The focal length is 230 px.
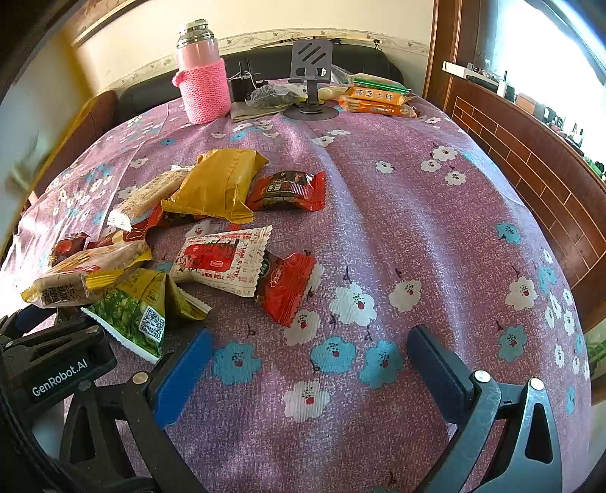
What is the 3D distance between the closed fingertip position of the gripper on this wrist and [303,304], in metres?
0.021

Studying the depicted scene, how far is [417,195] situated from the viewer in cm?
17.2

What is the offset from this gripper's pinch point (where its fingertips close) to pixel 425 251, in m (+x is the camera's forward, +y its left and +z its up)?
(0.003, -0.072, 0.042)

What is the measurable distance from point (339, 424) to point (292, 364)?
37 millimetres

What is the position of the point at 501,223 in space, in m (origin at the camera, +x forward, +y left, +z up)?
(0.133, -0.149, 0.029)

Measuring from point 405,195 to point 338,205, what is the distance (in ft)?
0.195

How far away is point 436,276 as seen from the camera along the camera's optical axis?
12.1cm

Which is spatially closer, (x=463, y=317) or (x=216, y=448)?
(x=216, y=448)

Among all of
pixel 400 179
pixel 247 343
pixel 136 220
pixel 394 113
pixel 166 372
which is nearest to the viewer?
pixel 166 372

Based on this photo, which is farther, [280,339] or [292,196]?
[292,196]

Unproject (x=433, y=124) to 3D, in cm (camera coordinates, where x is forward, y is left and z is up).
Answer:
(26.4, -18.3, 20.0)

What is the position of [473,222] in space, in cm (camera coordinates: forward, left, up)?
(14.6, -12.7, 3.0)

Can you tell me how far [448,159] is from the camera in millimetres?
182

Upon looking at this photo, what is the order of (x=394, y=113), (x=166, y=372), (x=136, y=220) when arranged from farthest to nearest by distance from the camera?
(x=394, y=113) > (x=136, y=220) > (x=166, y=372)

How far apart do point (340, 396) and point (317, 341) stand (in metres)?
0.029

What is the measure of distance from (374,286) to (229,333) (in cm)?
8.1

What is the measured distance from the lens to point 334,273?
0.408 feet

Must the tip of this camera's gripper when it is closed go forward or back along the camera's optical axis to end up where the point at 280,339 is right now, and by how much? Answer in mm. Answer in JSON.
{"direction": "back", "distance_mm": 18}

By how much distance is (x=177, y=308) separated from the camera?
10.6 cm

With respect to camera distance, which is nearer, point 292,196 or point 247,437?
point 247,437

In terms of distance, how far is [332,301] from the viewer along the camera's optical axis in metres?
0.115

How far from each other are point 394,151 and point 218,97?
10.92 inches

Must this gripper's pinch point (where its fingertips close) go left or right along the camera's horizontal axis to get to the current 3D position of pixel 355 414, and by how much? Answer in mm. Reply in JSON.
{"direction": "right", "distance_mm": 19}

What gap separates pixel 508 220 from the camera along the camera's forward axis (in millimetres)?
131

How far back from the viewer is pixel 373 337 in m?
0.107

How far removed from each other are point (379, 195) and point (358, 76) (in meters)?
0.241

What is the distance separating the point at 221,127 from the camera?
274 mm
